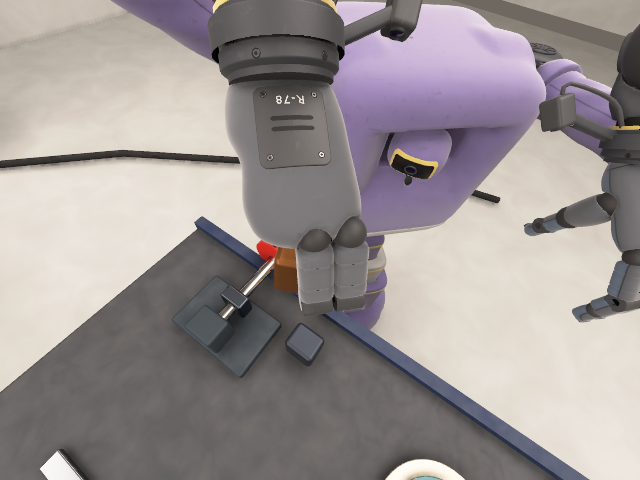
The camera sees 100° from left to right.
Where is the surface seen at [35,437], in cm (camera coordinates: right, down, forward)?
(-44.8, 31.1, 42.7)

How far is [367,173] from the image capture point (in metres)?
0.554

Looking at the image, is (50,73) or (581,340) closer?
(581,340)

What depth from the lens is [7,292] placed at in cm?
149.6

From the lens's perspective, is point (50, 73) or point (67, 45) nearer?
point (50, 73)

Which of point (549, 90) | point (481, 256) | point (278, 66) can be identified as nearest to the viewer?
point (278, 66)

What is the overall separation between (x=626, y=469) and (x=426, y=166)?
6.383 ft

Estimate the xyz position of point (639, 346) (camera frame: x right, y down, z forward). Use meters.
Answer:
(1.929, 0.643, 1.635)

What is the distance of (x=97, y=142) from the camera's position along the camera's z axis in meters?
2.187

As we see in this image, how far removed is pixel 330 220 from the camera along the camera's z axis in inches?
5.15

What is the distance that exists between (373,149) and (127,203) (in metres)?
2.007

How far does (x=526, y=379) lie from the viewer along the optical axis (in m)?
1.478

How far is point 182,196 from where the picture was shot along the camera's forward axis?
1962 mm

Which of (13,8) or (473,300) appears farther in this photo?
(13,8)

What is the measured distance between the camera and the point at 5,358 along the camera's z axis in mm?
1326

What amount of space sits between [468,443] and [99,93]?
356.1 cm

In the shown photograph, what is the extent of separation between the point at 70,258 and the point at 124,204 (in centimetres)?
45.9

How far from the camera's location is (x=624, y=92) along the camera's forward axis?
0.753 ft

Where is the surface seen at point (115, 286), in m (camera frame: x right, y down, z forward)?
(-1.181, 0.269, 1.564)

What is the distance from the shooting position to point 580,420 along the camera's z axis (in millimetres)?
1391

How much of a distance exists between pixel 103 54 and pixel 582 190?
193.70 inches

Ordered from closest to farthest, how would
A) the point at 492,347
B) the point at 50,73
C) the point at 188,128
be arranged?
the point at 492,347 < the point at 188,128 < the point at 50,73

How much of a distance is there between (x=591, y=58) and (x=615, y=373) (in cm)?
483.5
